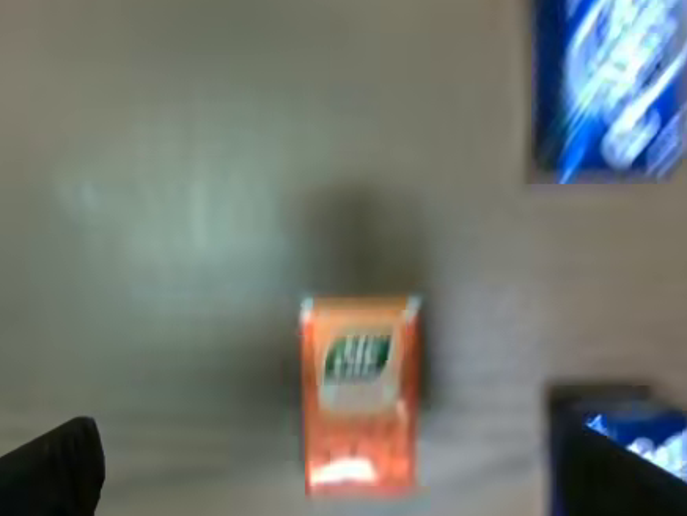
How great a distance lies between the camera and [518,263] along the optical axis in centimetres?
17.8

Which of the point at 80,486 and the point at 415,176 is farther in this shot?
the point at 415,176

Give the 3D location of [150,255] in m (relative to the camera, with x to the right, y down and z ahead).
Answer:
(-0.065, -0.001, 0.168)

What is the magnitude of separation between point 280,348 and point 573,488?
0.347 feet

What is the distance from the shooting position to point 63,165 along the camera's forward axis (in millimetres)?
165

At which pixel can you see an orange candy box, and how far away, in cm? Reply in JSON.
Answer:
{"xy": [360, 395], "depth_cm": 15.6}

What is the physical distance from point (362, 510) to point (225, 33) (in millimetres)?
169

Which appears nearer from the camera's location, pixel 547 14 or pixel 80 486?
pixel 80 486

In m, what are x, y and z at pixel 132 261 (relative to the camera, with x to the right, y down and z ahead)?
(-0.071, 0.001, 0.168)

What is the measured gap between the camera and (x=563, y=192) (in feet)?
0.583

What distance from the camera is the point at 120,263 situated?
0.549ft

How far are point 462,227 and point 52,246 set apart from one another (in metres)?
0.138

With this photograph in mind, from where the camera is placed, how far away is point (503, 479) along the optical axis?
0.595 feet

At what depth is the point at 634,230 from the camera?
0.592ft

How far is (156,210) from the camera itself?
0.168 m

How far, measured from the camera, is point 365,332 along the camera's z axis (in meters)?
0.156

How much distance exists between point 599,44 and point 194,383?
0.165 m
